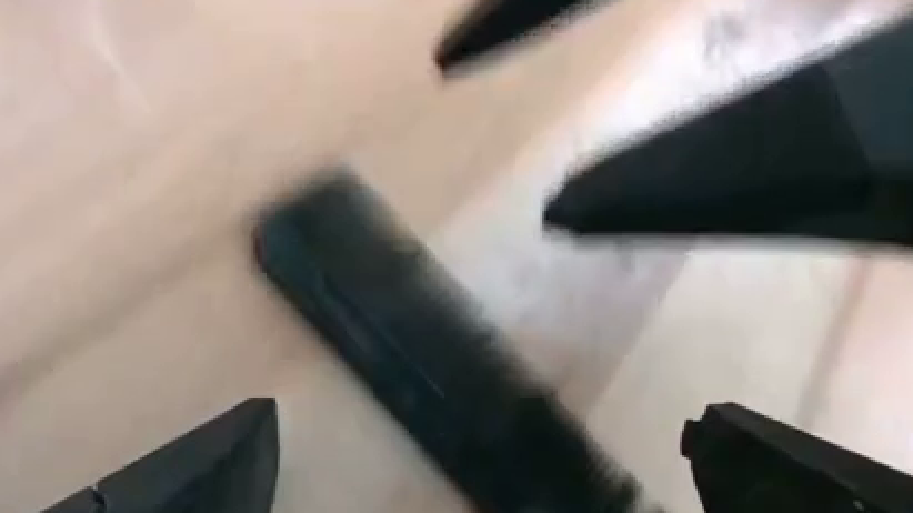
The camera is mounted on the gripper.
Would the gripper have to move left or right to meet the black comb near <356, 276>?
Left.
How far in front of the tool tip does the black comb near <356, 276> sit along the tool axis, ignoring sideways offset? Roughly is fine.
Roughly 21 millimeters.
